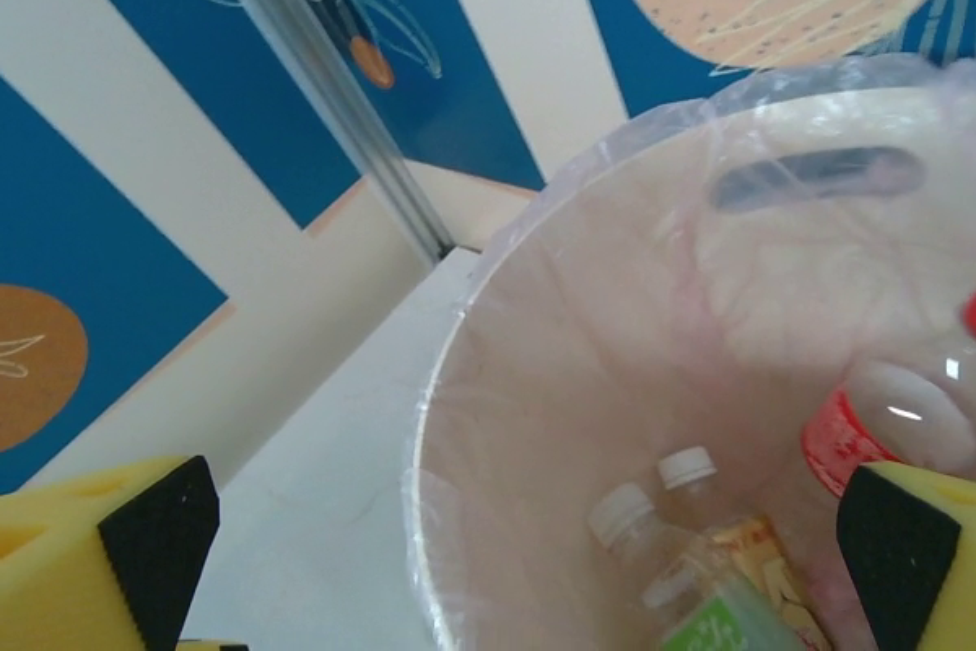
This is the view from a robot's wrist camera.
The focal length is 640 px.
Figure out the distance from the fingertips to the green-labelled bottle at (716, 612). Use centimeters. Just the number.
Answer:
22.4
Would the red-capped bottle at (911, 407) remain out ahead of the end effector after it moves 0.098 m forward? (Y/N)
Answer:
Y
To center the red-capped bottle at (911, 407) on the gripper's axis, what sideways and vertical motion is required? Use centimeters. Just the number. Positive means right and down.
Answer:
(18.5, 12.7)
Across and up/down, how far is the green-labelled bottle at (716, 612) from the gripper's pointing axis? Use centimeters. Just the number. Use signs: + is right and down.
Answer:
(8.2, 18.1)
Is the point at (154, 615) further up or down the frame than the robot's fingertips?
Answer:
down
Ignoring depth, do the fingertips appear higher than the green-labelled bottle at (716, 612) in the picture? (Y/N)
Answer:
Y
